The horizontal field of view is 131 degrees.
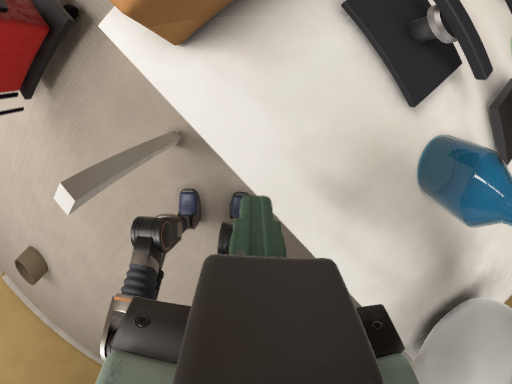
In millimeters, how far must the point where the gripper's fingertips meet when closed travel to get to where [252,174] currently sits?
100

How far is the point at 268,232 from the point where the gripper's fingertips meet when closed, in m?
0.05

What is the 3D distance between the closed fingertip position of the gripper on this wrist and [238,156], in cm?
10.3

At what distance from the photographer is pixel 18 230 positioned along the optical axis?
120.0 cm

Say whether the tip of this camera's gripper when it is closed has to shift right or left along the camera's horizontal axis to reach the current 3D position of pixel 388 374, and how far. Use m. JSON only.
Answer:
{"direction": "right", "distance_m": 0.033}

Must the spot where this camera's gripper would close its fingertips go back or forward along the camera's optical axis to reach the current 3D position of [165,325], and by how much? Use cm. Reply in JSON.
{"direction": "back", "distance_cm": 11.9}

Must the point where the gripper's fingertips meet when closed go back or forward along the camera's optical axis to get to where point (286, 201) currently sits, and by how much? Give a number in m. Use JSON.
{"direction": "forward", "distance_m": 0.109}

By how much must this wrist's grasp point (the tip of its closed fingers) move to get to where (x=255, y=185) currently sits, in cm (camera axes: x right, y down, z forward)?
(0.0, -1.8, 10.0)

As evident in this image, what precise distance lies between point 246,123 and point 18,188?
6.610 feet

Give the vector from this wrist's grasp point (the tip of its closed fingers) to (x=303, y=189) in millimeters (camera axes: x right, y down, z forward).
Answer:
(58, -13, 103)

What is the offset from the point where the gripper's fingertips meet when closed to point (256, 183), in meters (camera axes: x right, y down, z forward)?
(0.001, -0.020, 0.099)

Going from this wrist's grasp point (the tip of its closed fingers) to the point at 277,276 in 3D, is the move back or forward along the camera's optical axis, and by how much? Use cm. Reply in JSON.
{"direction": "back", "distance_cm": 12.5}

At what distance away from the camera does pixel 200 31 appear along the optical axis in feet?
0.65

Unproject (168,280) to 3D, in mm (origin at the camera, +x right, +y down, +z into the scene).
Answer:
(-566, 572, 1301)

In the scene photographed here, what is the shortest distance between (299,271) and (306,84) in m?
0.23

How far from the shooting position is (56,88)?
2.698ft

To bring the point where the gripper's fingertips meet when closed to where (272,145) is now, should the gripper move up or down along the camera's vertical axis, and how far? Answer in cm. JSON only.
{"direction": "up", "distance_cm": 6.3}

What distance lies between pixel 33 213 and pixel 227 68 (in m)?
1.95

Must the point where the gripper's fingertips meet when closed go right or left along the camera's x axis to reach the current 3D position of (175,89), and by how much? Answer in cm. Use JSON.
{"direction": "left", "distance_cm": 9.0}

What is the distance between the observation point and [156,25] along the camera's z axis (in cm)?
13.5
